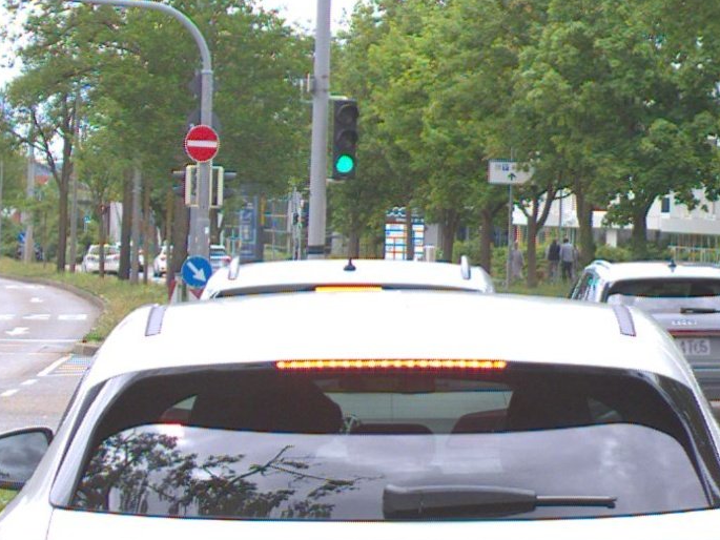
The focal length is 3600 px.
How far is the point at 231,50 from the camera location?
6683 centimetres

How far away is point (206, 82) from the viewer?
6459cm

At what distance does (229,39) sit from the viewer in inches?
2598

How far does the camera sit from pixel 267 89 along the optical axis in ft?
215

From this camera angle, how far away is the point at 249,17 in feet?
217
